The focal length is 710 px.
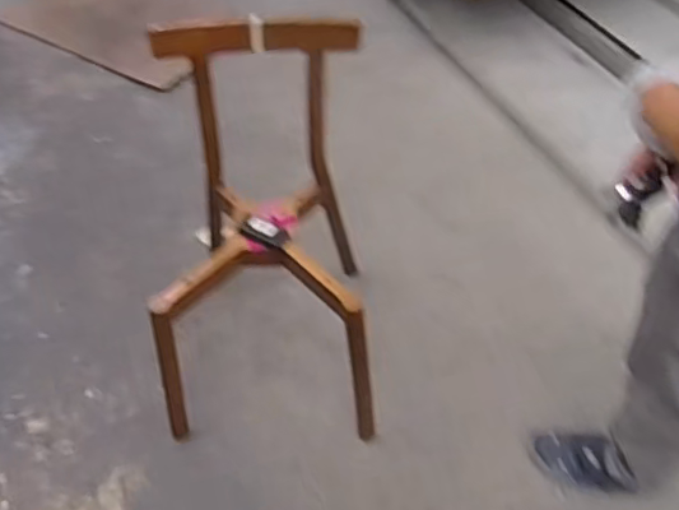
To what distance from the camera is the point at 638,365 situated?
1.18 meters

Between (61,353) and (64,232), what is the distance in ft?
1.44

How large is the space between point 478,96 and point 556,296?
99.0cm

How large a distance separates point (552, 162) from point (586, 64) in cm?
63.5

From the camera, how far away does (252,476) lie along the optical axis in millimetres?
1583

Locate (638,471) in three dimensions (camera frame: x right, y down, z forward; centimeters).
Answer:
(60.8, 43.8, 149.1)

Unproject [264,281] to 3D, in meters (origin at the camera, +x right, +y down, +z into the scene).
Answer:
(-0.189, 0.065, 1.783)

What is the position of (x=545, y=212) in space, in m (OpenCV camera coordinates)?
(0.580, -0.121, 2.027)

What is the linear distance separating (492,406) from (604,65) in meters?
1.47

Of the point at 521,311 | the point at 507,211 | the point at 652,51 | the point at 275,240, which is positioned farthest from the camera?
the point at 652,51

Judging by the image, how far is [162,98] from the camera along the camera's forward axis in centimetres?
257.8

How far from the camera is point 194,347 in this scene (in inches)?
71.41

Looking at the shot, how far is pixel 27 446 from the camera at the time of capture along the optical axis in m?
1.67

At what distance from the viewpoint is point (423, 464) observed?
5.273 feet

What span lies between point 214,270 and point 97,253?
80.5 centimetres

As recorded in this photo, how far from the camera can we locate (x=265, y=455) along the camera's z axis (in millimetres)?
1611

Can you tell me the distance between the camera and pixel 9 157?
2.43m

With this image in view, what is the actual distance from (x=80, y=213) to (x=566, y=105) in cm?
162.5

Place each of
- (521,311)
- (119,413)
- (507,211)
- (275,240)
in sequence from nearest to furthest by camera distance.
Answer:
(275,240) → (119,413) → (521,311) → (507,211)

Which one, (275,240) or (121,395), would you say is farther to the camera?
(121,395)

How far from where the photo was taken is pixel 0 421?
68.39 inches

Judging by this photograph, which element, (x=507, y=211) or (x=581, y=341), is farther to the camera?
(x=507, y=211)

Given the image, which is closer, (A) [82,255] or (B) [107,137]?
(A) [82,255]
